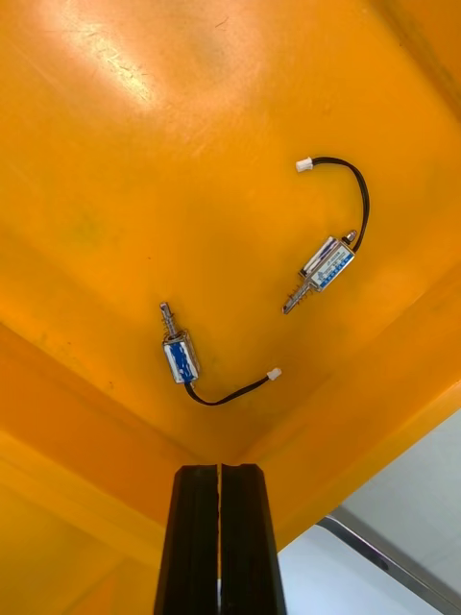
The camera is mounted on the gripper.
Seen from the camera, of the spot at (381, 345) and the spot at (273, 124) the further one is the spot at (381, 345).
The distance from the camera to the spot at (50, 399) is 22.0cm.
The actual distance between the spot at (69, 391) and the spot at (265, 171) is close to 17.7cm.
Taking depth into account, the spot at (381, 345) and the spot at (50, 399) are 20.6cm apart.
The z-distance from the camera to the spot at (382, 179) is 21.5cm.
